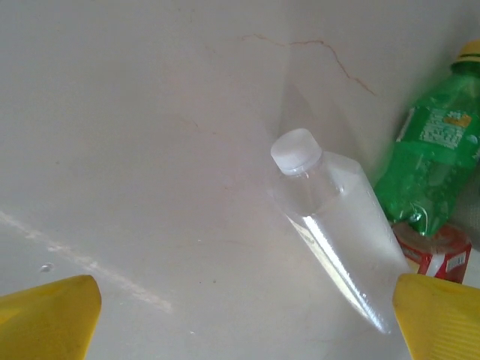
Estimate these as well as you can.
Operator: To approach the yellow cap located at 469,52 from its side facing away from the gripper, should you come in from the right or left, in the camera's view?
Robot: Right
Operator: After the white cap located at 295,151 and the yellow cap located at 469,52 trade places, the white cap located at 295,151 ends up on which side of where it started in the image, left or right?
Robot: Right
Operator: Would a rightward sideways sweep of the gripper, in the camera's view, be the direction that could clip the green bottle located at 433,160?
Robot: Yes
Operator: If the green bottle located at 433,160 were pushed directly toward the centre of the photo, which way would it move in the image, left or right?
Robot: Left
